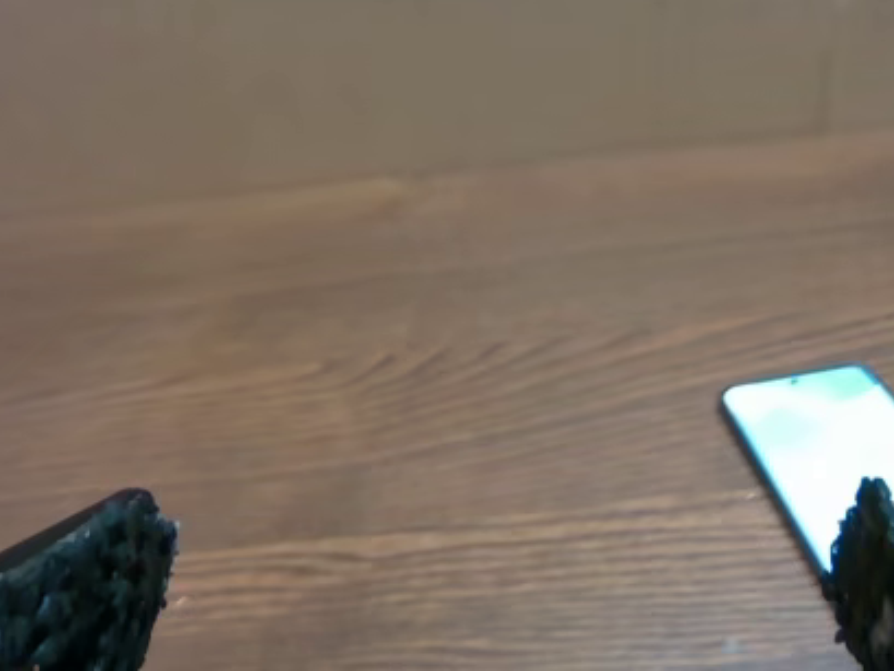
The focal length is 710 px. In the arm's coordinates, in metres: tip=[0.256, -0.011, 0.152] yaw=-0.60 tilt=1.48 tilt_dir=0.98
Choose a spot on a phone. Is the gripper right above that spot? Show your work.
Phone: pixel (825, 427)
Where the gripper would land: below the picture
Error right in the picture ≈ 0.129 m
Error up in the picture ≈ 0.172 m
Picture right, in the arm's axes = (cos(yaw), sin(yaw)) = (cos(-0.60), sin(-0.60)) = (0.825, -0.565)
Picture up, in the arm's axes = (-sin(yaw), cos(yaw)) = (0.565, 0.825)
Move = error right × picture right + error up × picture up = 0.129 × (0.825, -0.565) + 0.172 × (0.565, 0.825) = (0.204, 0.069) m
Goal = tip + move = (0.256, -0.011) + (0.204, 0.069) = (0.460, 0.058) m
Distance to move = √(0.204² + 0.069²) = 0.215 m
Lined up (within 0.02 m)? 0.215 ≥ 0.02, so no
